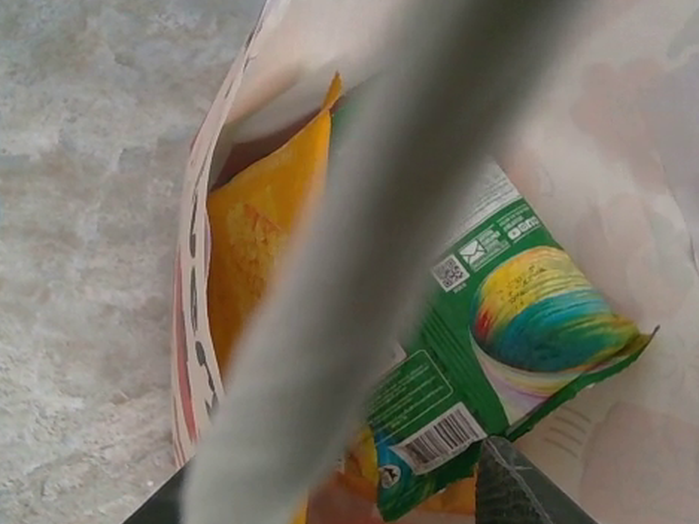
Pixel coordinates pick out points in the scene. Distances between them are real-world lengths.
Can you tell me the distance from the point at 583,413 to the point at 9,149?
1.059ft

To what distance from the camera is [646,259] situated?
22.6cm

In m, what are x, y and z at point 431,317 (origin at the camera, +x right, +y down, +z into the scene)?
(0.032, 0.022, 0.231)

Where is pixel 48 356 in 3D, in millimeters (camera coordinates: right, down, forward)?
(-160, 50, 307)

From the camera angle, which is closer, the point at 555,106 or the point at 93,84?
the point at 555,106

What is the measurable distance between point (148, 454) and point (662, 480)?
249mm

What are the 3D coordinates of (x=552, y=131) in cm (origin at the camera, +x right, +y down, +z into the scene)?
(8.6, -5.5, 24.7)

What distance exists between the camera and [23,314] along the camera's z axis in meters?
0.307

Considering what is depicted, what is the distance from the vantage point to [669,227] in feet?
0.720

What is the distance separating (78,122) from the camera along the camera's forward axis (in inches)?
13.44

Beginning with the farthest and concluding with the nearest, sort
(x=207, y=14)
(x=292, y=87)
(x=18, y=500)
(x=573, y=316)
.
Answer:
1. (x=207, y=14)
2. (x=18, y=500)
3. (x=573, y=316)
4. (x=292, y=87)

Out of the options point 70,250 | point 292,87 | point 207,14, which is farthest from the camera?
point 207,14

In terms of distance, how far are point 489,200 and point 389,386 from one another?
8.5 cm

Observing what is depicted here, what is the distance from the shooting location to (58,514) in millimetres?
292

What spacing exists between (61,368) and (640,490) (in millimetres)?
278

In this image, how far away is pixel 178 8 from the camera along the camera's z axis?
0.384 metres

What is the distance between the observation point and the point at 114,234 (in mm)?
335

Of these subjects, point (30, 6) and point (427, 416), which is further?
point (30, 6)

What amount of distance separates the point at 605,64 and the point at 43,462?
0.316 m

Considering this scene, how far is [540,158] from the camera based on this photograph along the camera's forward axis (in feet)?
0.838

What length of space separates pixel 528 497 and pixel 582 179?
198 millimetres

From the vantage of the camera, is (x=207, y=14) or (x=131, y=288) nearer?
(x=131, y=288)

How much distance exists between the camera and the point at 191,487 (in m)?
0.075
